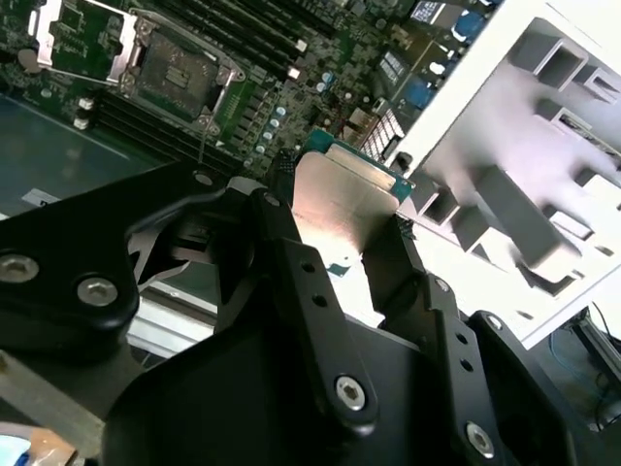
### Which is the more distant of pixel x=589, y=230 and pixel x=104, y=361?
Pixel x=589, y=230

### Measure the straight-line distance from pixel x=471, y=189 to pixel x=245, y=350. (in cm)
37.7 cm

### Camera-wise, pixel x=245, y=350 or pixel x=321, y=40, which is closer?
Pixel x=245, y=350

